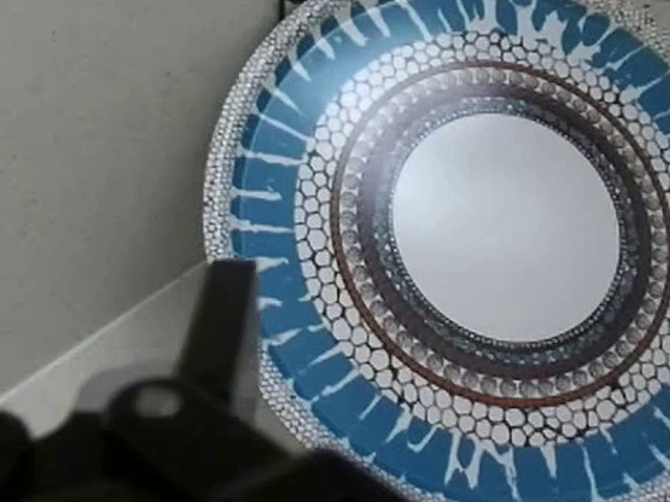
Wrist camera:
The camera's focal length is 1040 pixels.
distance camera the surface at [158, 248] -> 31.4 inches
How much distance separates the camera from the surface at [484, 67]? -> 30.9 inches
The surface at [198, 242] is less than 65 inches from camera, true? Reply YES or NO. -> YES
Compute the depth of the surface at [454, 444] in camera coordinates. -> 26.9 inches
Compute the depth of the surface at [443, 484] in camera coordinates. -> 26.6 inches
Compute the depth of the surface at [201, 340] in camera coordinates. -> 5.2 inches
